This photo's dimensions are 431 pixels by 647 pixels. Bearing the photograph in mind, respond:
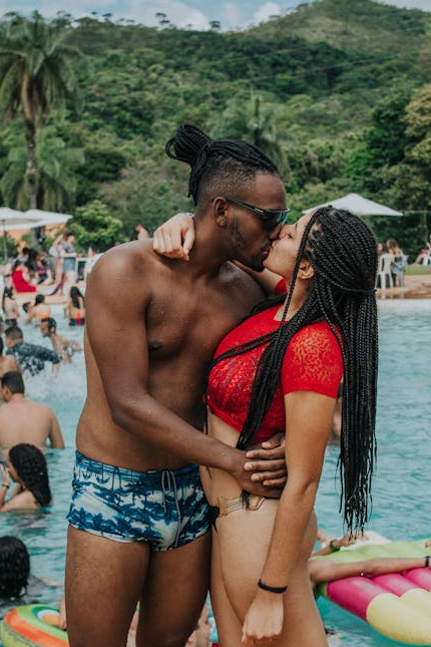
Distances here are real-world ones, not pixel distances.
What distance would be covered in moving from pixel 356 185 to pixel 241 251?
38180mm

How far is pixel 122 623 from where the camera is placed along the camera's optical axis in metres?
2.56

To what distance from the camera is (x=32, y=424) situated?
8.81 m

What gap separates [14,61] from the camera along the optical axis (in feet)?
128

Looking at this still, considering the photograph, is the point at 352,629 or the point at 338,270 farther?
the point at 352,629

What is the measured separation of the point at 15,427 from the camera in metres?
8.79

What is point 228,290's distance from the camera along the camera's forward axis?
269 centimetres

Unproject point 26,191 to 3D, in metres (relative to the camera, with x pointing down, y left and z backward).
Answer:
(-5.01, 7.18, -39.53)

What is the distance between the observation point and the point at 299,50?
67569 mm

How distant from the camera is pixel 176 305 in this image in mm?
2559

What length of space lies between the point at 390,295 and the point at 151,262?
69.7ft

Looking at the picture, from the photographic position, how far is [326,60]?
216 ft

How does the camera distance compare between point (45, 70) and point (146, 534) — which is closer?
point (146, 534)

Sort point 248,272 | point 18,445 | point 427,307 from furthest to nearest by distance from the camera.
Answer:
point 427,307
point 18,445
point 248,272

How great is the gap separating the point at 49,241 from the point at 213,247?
3406 cm

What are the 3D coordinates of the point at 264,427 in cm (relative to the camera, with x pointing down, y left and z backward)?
(26, -12, -254)

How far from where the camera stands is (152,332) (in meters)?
2.55

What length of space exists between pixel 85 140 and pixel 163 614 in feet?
141

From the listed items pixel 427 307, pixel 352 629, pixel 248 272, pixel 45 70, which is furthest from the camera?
pixel 45 70

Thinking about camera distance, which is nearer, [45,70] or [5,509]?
[5,509]

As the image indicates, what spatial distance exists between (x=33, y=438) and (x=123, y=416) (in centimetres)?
653

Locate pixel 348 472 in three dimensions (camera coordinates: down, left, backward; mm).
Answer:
(381, -339, -2608)

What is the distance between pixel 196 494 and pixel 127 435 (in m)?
0.26
